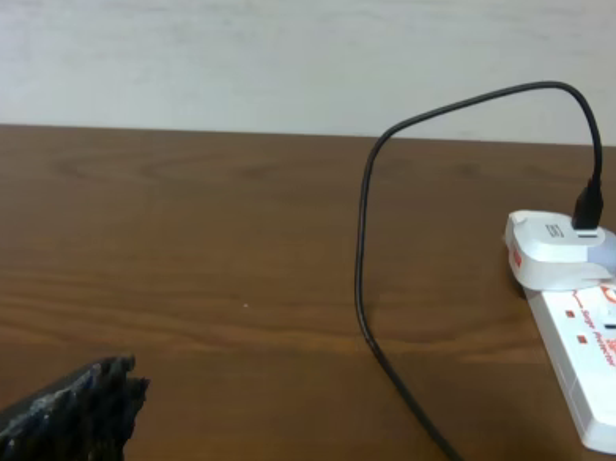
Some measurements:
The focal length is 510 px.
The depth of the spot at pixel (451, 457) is 25.7 centimetres.
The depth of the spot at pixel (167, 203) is 49.0 centimetres.
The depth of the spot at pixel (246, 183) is 51.7 centimetres.
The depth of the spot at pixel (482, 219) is 44.4 centimetres.
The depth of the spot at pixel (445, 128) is 59.6 centimetres.
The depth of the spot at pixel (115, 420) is 9.9 centimetres.
